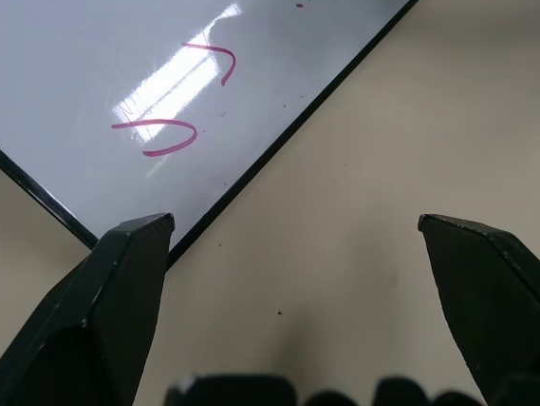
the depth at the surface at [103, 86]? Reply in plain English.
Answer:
The distance from the camera to the surface at [103, 86] is 16.1 cm.
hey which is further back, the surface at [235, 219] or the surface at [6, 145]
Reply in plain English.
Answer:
Of the two, the surface at [235, 219] and the surface at [6, 145], the farther is the surface at [235, 219].
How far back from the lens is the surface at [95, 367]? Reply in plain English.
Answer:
The surface at [95, 367] sits 6.0 cm from the camera.
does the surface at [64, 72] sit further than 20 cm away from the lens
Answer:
No.
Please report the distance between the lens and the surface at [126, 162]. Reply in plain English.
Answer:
Relative to the camera, the surface at [126, 162] sits at a depth of 16.1 cm.
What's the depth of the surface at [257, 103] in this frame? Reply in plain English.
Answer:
The camera sees the surface at [257, 103] at a depth of 19.0 cm.
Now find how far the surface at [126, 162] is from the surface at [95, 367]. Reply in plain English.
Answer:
distance from the surface at [95, 367] to the surface at [126, 162] is roughly 11.5 cm
